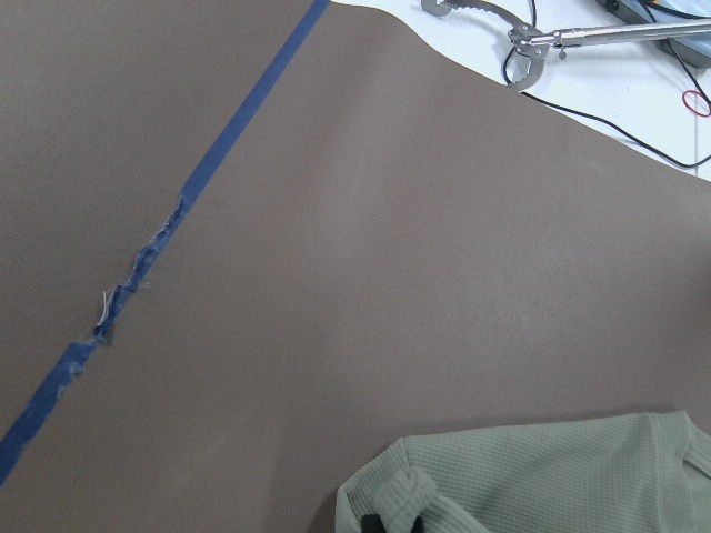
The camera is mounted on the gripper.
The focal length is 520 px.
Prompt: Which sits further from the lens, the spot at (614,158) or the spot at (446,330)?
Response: spot at (614,158)

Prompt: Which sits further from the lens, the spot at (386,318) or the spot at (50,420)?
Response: spot at (386,318)

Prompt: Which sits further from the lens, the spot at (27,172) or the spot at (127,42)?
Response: spot at (127,42)

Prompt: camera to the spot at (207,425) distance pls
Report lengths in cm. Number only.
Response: 22.5

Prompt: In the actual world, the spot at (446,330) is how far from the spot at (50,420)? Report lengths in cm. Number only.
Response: 18.7

